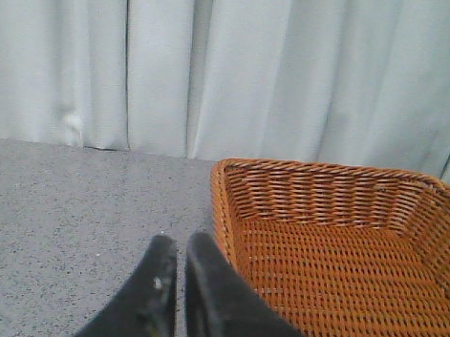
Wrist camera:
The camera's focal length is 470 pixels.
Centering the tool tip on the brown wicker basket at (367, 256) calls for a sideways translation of 17.9 cm right.
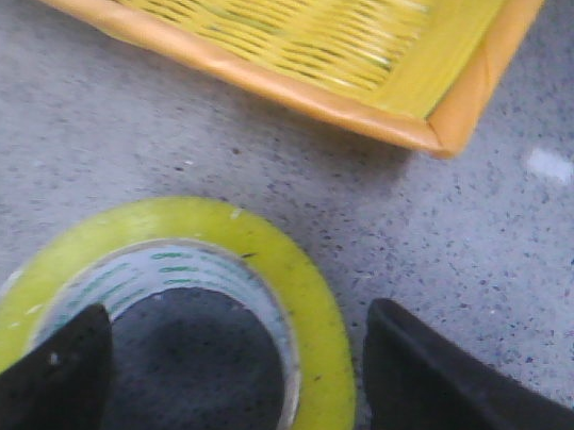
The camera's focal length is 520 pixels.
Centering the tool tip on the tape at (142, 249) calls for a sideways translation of 2.8 cm left.
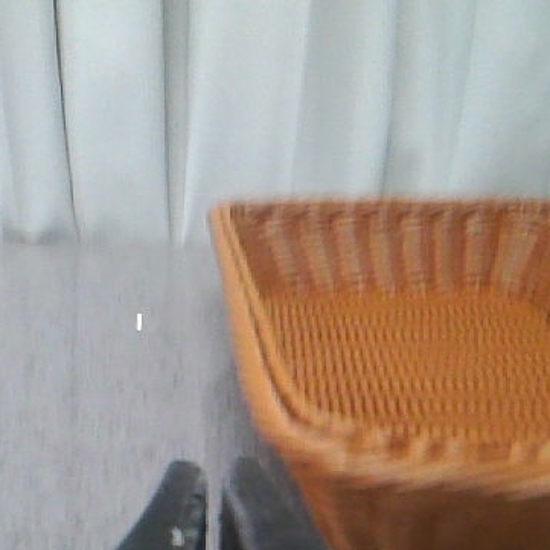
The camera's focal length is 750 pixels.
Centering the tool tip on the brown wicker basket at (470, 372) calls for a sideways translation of 13.7 cm right.
